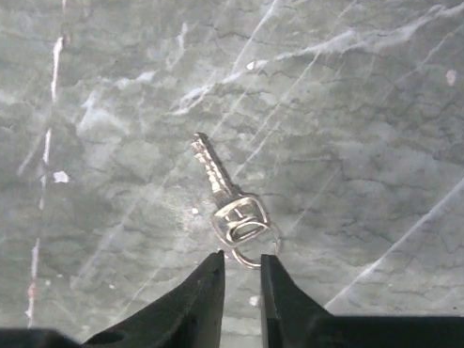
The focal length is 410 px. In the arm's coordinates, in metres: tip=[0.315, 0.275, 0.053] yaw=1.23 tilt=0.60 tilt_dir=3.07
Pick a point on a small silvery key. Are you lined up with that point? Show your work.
Small silvery key: pixel (239, 221)
Where the gripper would land if lowered straight down: (263, 225)
Error right in the picture ≈ -0.012 m
Error up in the picture ≈ 0.001 m
Picture right, in the arm's axes = (cos(yaw), sin(yaw)) = (cos(1.23), sin(1.23)) = (0.334, 0.942)
Picture up, in the arm's axes = (-sin(yaw), cos(yaw)) = (-0.942, 0.334)
Move = error right × picture right + error up × picture up = -0.012 × (0.334, 0.942) + 0.001 × (-0.942, 0.334) = (-0.005, -0.011) m
Goal = tip + move = (0.315, 0.275) + (-0.005, -0.011) = (0.310, 0.264) m
Length of the move = √((-0.005)² + (-0.011)²) = 0.012 m
Lined up (within 0.02 m)? 0.012 < 0.02, so yes
